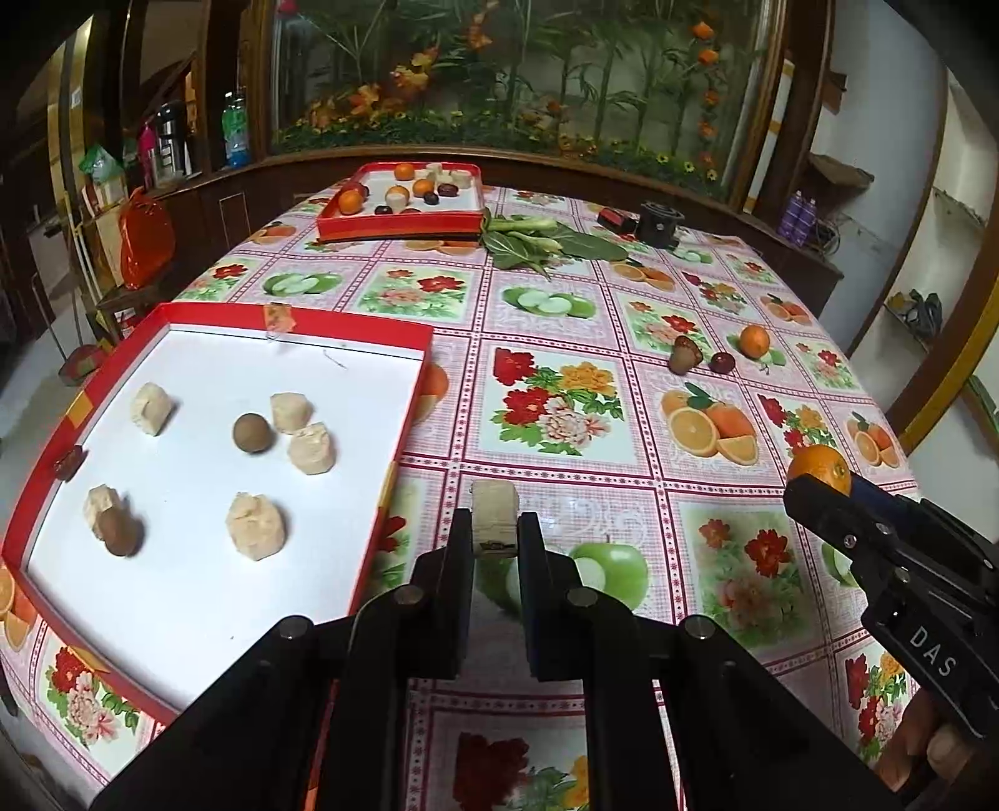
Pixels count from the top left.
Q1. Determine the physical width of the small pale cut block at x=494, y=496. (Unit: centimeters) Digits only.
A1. 1.3

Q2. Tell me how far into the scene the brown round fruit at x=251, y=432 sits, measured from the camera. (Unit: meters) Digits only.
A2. 0.177

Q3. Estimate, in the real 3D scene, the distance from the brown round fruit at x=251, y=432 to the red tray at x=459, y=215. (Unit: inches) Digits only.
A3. 13.1

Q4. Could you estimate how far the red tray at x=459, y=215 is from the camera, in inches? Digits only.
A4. 15.3

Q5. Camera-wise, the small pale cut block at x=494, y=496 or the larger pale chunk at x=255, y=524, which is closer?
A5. small pale cut block

